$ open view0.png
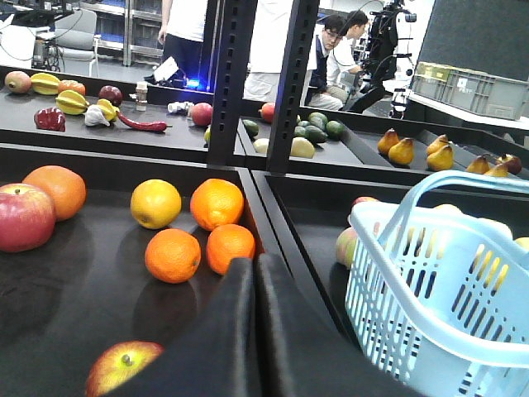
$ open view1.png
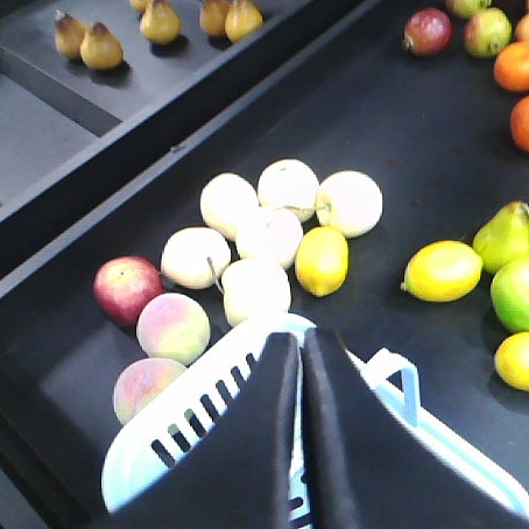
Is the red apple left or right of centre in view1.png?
left
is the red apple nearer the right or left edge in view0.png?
left
